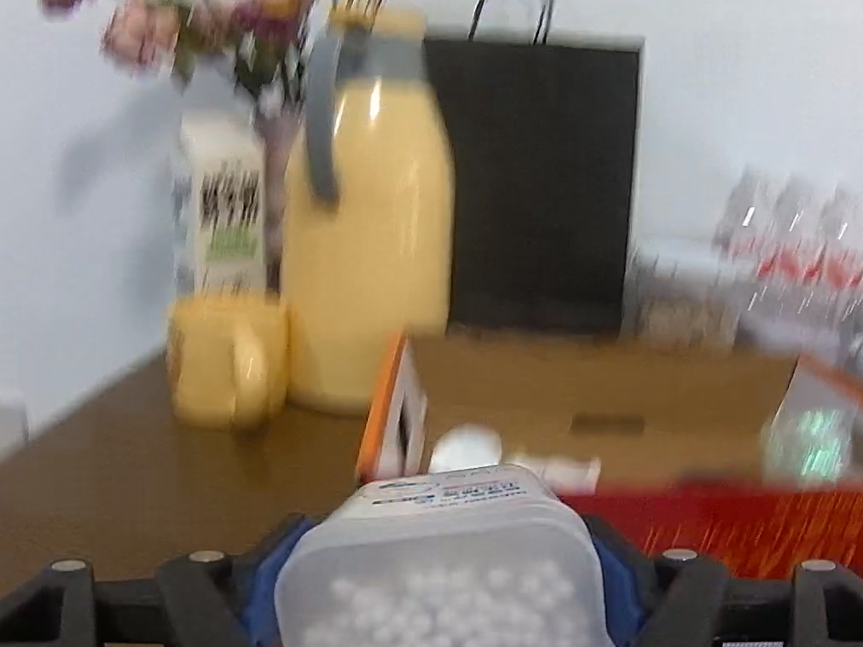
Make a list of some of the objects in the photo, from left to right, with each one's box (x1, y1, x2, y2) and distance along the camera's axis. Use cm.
1. yellow mug: [166, 292, 288, 429], 43.5 cm
2. white milk carton: [171, 111, 267, 296], 52.9 cm
3. yellow thermos jug: [281, 9, 454, 413], 46.5 cm
4. black paper bag: [426, 34, 641, 334], 57.2 cm
5. clear plastic container: [628, 240, 754, 349], 58.2 cm
6. clear plastic bottle: [714, 166, 773, 262], 65.4 cm
7. clear plastic bottle: [758, 177, 823, 319], 64.4 cm

